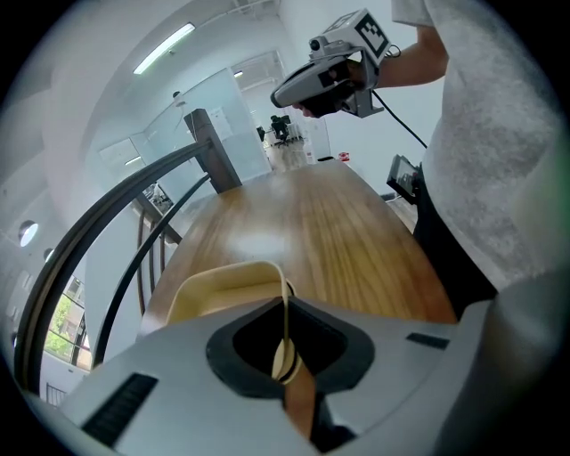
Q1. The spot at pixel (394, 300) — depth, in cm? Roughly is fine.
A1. 13 cm

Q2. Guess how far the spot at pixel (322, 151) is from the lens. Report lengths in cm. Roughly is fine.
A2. 205 cm

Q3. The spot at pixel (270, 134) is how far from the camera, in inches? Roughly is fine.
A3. 174 in

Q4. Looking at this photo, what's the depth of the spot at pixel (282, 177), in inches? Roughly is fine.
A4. 20 in

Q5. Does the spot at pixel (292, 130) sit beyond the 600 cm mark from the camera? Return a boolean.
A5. false

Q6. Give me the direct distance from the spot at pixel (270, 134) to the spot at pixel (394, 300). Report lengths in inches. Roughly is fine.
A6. 226 in

